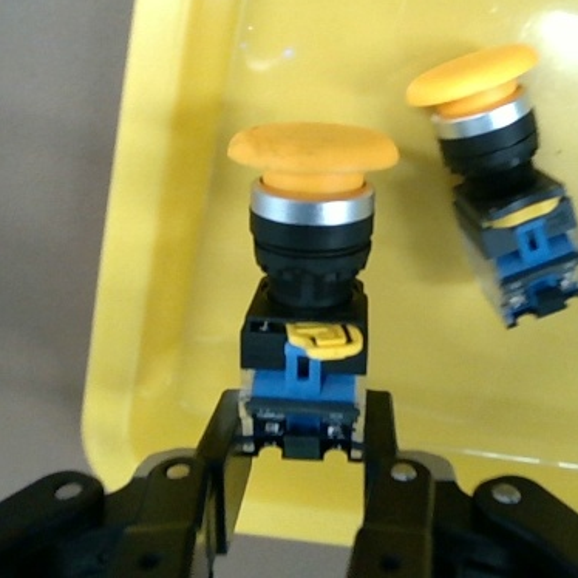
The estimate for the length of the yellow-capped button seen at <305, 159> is 1.4 inches.
